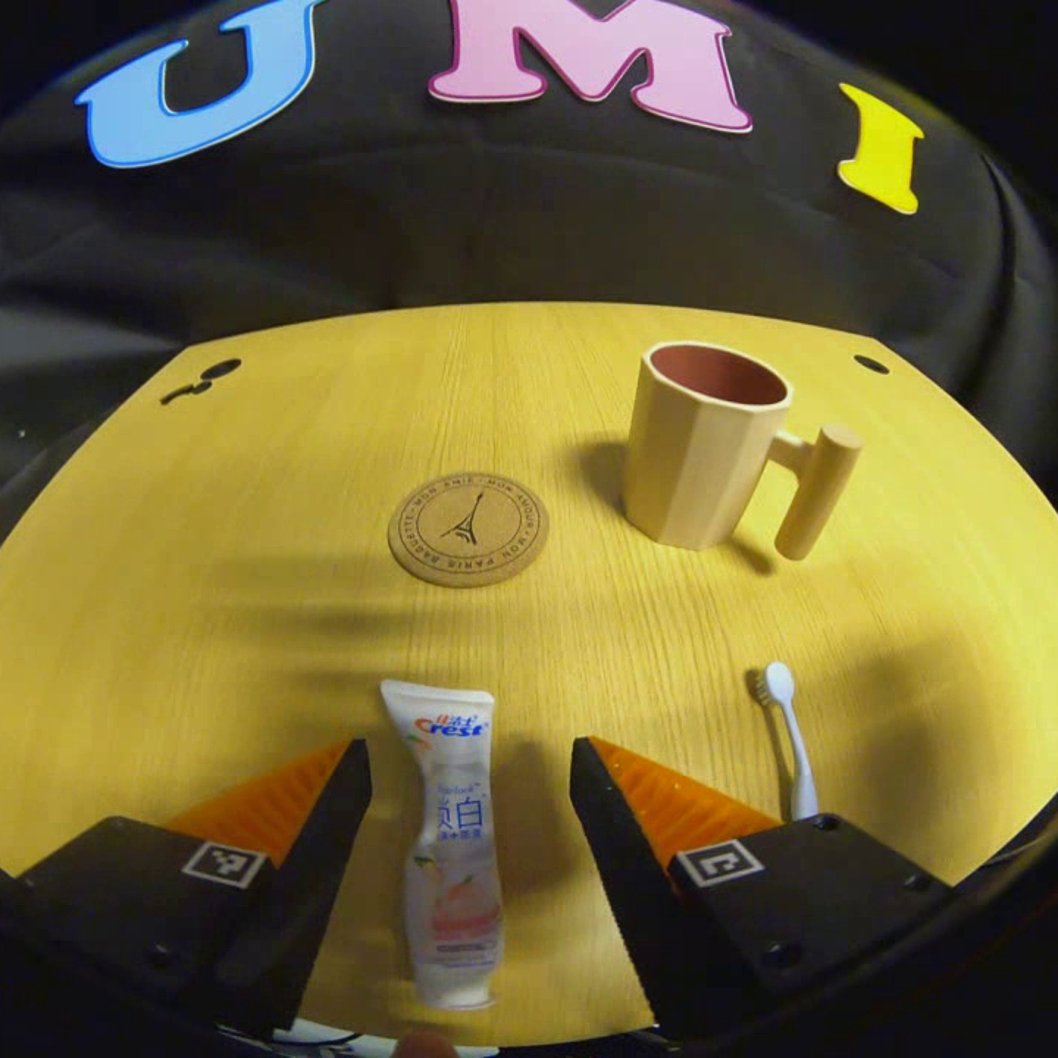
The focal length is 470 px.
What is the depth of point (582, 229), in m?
0.428
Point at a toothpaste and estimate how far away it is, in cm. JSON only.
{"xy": [443, 717], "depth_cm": 18.0}
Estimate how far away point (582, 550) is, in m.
0.253
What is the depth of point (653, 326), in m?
0.469
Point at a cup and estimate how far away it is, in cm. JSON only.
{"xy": [710, 431], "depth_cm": 18.7}
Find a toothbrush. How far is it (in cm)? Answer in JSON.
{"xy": [775, 685], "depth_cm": 17.2}
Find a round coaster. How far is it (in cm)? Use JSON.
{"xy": [468, 523], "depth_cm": 27.0}
